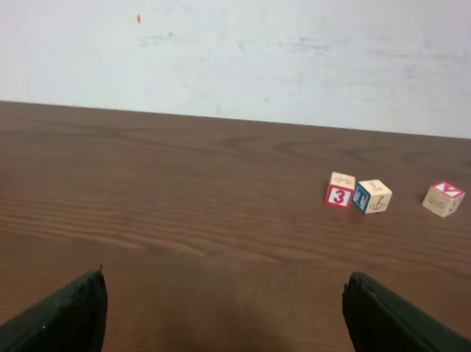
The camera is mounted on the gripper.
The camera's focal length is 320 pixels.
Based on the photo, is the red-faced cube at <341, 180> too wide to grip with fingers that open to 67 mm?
no
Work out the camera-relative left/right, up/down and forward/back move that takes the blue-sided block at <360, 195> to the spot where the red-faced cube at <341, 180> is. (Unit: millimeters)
23 left; 18 up; 5 forward
